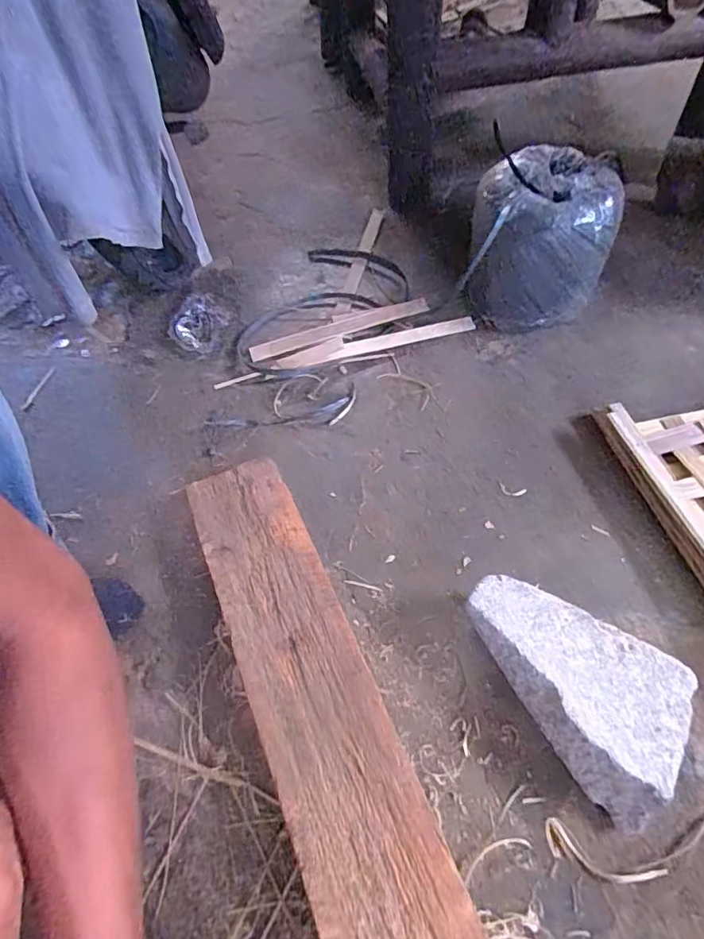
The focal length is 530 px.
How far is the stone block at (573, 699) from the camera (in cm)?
47.9
